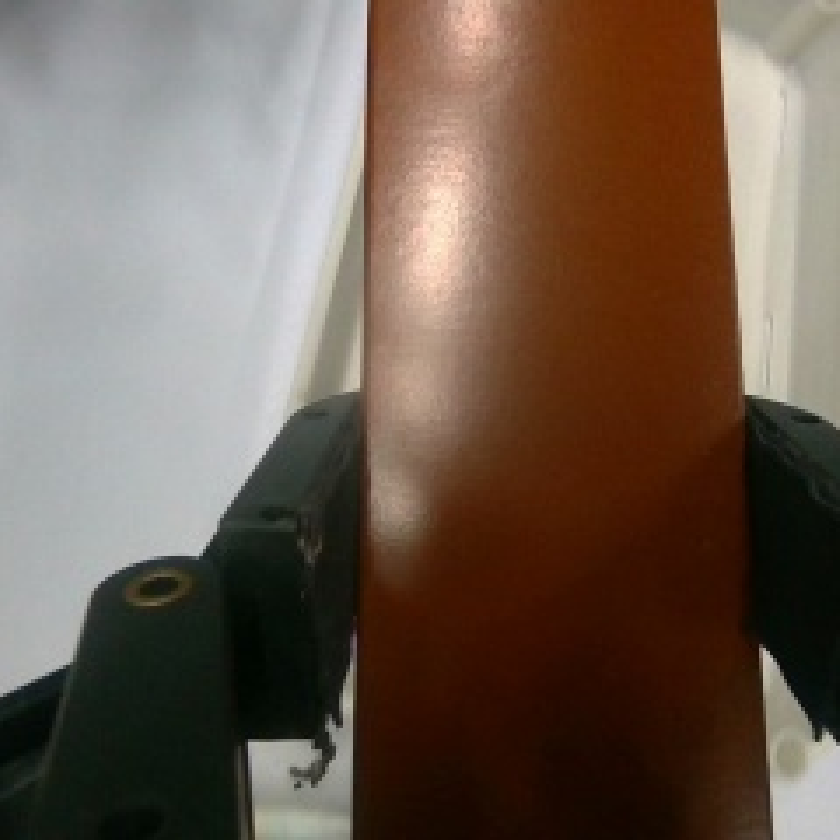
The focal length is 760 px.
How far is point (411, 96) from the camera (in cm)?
9.2
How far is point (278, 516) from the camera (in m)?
0.068
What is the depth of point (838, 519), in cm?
7.0
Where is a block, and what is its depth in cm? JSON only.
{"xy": [547, 421], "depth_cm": 8.4}
